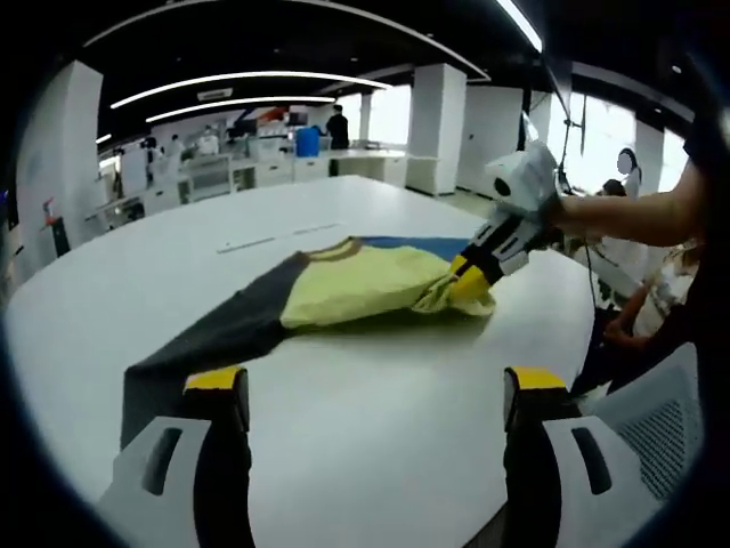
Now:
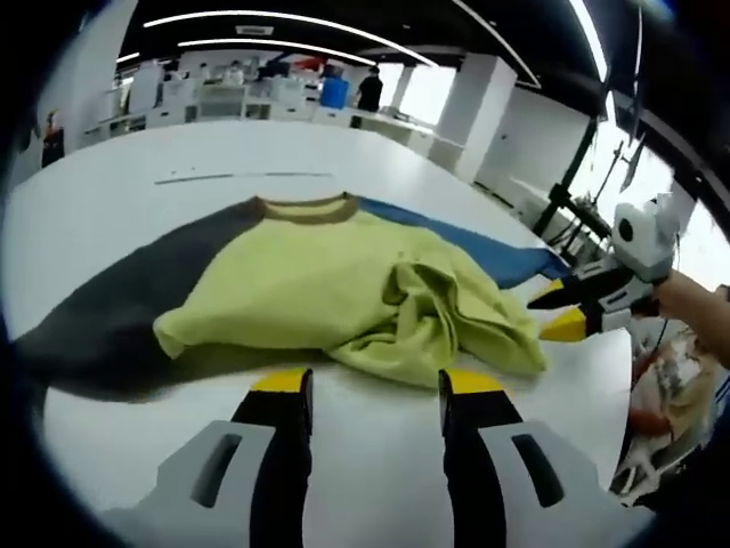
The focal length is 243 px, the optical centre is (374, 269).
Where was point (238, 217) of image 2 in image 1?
[294, 264]
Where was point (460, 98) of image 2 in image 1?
[421, 112]
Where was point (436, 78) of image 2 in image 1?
[394, 98]
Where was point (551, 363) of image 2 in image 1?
[503, 301]
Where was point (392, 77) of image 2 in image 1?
[354, 108]
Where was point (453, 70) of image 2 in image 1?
[407, 87]
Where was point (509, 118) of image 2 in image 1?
[470, 117]
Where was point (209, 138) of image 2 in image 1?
[230, 214]
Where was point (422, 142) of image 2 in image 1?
[397, 167]
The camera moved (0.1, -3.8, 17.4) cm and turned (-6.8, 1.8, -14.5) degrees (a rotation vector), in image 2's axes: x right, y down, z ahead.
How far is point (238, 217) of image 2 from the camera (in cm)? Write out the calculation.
Match in image 1: (294, 264)
Lens distortion: too large to triangulate
Estimated depth ≈ 21.3 cm
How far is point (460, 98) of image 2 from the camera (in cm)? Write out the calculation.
Match in image 1: (421, 112)
Lens distortion: too large to triangulate
Estimated depth ≈ 340.2 cm
